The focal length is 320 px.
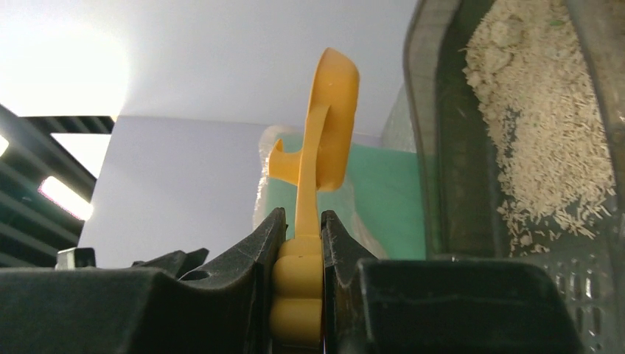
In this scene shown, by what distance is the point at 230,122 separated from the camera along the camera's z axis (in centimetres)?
103.8

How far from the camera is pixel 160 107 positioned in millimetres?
1007

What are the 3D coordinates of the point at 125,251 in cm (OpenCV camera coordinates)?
(-54.2, 21.2, 89.3)

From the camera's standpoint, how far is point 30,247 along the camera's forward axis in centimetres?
207.2

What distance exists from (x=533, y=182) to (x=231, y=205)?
795 millimetres

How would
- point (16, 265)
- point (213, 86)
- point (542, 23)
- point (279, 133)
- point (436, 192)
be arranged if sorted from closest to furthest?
1. point (542, 23)
2. point (436, 192)
3. point (279, 133)
4. point (213, 86)
5. point (16, 265)

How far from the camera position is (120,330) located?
0.03m

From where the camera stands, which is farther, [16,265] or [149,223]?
[16,265]

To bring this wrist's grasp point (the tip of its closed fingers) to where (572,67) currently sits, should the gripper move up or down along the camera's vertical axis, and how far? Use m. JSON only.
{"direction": "up", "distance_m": 0.102}

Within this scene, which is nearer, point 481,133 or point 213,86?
point 481,133

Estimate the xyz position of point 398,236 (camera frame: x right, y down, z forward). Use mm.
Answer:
(91, 69, 362)

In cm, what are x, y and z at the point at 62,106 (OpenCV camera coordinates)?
(-84.2, -22.7, 104.0)

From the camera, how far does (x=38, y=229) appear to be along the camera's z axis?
83.24 inches

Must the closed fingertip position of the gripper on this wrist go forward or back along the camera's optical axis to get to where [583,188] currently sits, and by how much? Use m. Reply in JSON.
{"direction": "forward", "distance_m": 0.089}

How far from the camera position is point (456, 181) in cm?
36.0

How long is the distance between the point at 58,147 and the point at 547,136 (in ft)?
9.29

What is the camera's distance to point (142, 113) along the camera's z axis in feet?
3.42

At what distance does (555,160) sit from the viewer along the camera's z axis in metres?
0.26

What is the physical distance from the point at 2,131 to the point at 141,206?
5.387ft

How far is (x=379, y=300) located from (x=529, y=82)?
34.2cm

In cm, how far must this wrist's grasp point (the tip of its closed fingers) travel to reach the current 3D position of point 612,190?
21.7

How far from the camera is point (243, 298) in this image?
73 mm

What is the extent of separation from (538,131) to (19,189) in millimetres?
2661

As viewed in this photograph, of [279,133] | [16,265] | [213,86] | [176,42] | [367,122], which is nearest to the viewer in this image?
[279,133]

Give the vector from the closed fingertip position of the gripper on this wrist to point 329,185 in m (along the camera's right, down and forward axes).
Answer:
(0.013, -0.013, 0.052)

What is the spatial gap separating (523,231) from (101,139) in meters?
1.26

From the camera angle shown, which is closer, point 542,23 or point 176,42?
point 542,23
